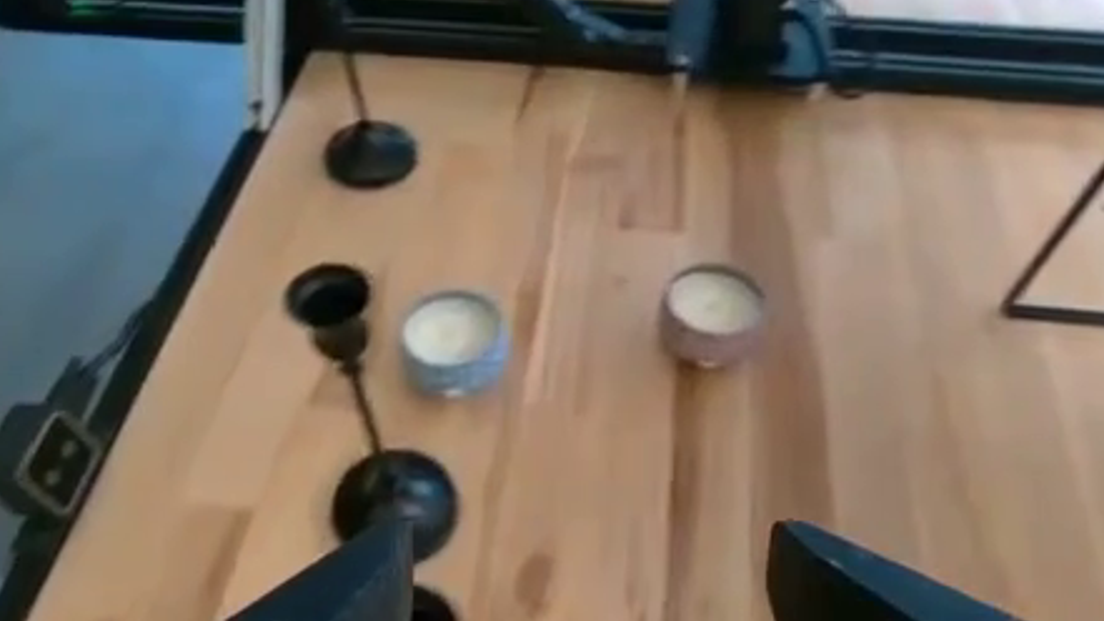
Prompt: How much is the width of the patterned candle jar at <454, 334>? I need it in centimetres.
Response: Roughly 6 cm

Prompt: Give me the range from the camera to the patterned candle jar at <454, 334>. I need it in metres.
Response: Roughly 0.48 m

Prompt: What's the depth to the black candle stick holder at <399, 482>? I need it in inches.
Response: Roughly 17 in

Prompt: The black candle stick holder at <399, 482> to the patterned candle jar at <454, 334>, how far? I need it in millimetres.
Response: Roughly 102 mm

